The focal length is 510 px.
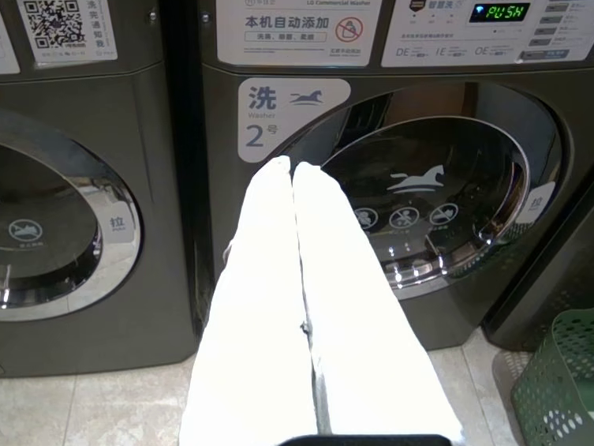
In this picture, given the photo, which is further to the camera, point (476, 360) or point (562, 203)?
point (476, 360)

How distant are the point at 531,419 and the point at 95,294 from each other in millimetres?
985

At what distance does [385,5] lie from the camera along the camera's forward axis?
617 millimetres

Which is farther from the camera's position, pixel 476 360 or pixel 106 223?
pixel 476 360

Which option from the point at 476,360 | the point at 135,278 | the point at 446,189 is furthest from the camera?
the point at 476,360

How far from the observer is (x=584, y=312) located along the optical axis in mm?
1163

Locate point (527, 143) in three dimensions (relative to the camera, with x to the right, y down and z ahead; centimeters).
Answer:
(35.6, -12.5, 85.2)

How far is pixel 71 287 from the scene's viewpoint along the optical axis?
0.970 meters

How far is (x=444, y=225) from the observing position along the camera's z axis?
3.270 feet

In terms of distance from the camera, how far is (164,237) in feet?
3.061

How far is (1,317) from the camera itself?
3.247 feet

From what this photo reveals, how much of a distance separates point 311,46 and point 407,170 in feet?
0.989

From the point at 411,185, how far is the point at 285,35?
0.371 meters

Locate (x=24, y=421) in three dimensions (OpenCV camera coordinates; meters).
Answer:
(-0.645, 0.473, 1.188)

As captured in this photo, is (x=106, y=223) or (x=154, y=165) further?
(x=106, y=223)

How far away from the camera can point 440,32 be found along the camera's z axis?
2.143ft

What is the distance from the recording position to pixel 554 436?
3.785ft

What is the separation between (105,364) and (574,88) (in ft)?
3.603

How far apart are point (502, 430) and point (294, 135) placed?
3.095ft

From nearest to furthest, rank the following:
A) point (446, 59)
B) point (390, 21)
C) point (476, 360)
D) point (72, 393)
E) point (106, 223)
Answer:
1. point (390, 21)
2. point (446, 59)
3. point (106, 223)
4. point (72, 393)
5. point (476, 360)

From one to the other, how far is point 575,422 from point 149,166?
95.2 cm

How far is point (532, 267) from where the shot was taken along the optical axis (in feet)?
3.955

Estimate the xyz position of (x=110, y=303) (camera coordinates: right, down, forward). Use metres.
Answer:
(-0.381, 0.164, 1.040)
